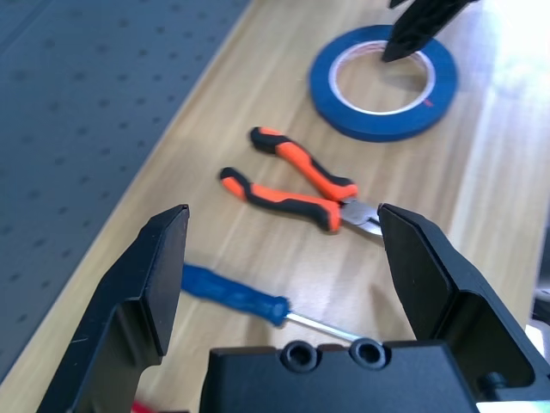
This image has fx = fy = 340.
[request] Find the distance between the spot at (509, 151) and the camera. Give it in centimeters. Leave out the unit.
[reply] 22.8
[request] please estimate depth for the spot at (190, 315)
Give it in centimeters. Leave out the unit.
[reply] 22.8
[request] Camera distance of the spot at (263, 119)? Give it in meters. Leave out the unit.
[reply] 0.277
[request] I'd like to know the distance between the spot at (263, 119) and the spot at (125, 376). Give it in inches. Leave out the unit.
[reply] 9.0
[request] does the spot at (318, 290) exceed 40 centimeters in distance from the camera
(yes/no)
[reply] no
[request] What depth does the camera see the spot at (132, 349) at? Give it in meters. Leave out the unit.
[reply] 0.084
